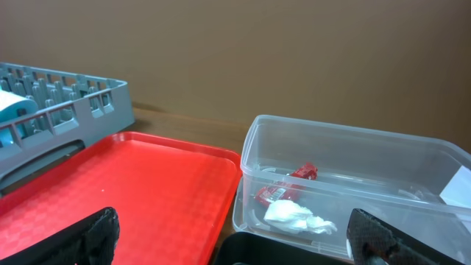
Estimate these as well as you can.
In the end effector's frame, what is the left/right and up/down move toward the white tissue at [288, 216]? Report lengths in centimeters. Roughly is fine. 7 cm right and 15 cm down.
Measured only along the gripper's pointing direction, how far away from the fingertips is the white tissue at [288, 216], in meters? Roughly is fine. 0.15 m.
